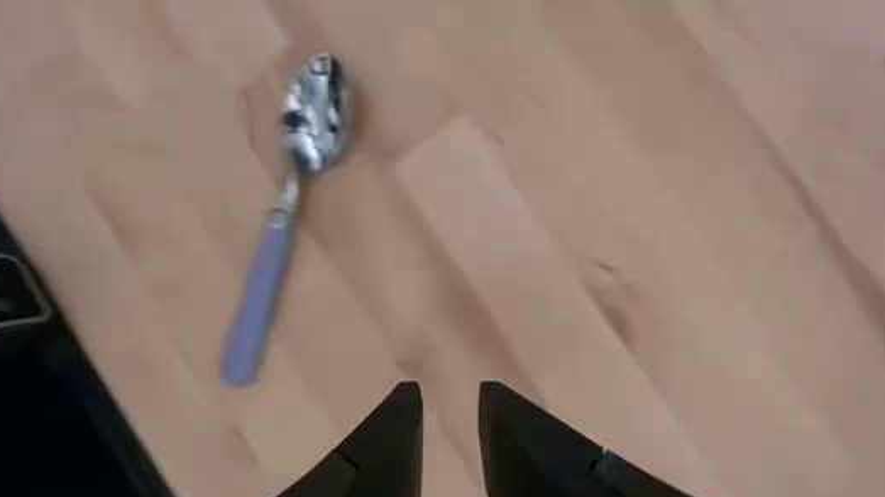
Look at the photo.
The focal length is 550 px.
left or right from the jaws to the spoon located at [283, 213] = left
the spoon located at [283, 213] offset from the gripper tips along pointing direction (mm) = 172
